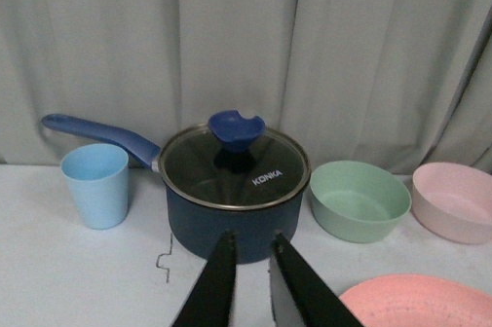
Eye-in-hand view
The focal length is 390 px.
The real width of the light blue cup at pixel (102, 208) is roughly 6.5 cm.
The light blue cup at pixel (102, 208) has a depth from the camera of 45.2 cm.
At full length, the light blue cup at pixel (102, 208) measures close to 10.2 cm.
